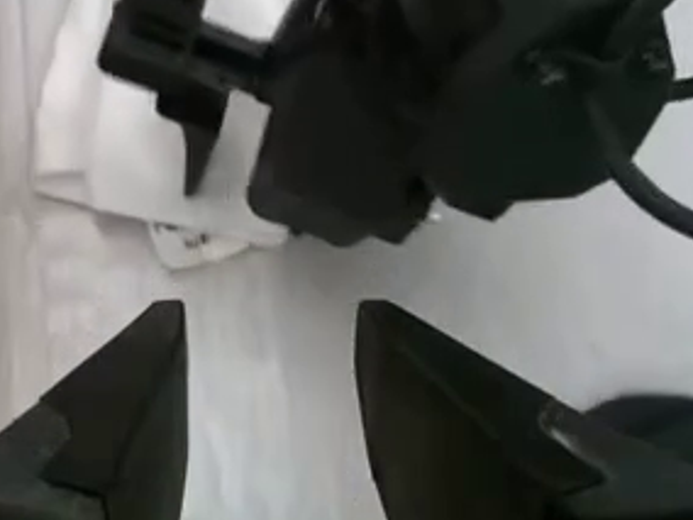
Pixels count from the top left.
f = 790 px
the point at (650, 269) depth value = 0.439 meters
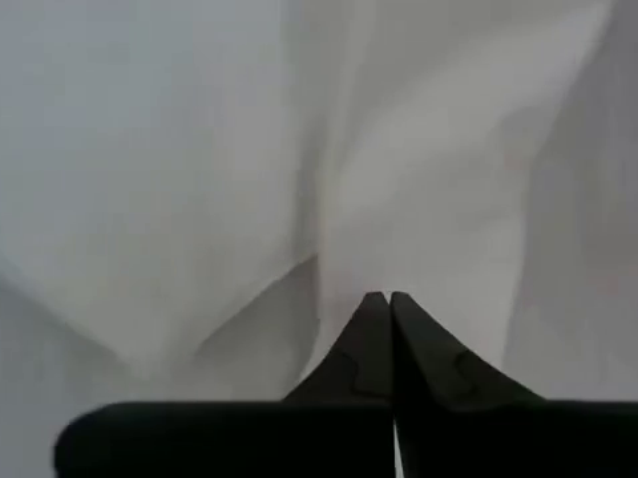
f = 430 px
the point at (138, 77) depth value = 0.121 meters
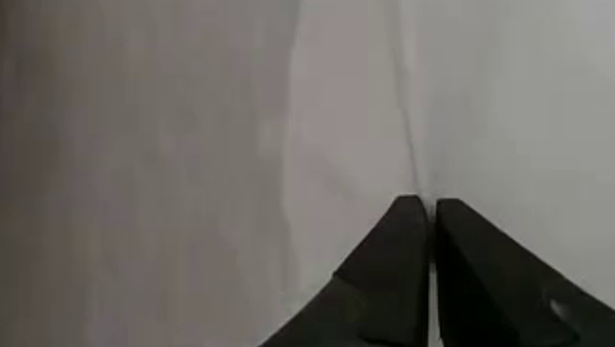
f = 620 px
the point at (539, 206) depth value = 0.194 meters
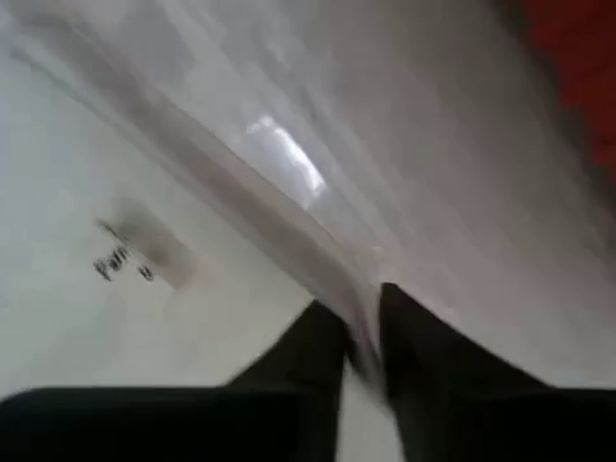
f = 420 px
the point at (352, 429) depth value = 0.210 meters
